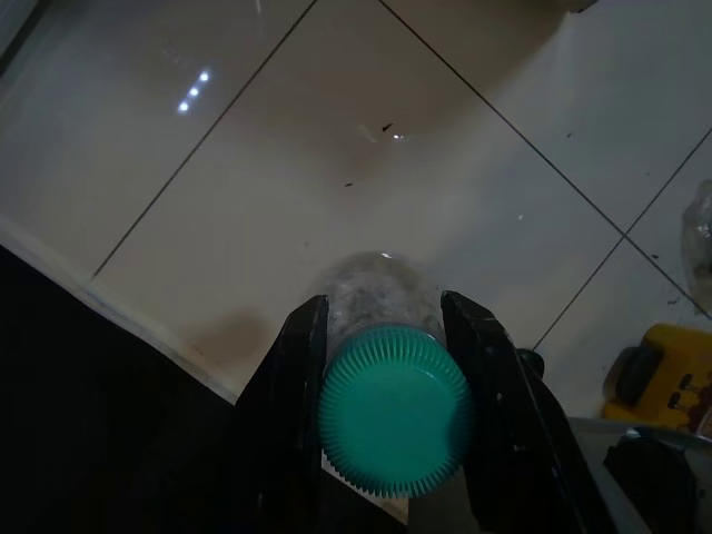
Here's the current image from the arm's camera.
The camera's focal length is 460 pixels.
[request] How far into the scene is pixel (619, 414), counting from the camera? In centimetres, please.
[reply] ~72.1 centimetres
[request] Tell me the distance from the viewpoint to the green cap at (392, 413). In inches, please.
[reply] ~3.0 inches
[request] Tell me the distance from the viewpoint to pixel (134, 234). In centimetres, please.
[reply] ~61.0 centimetres
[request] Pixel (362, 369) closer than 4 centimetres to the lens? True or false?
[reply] False
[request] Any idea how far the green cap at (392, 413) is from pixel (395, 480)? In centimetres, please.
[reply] ~1.1 centimetres
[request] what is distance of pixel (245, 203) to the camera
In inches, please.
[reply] ~24.6 inches
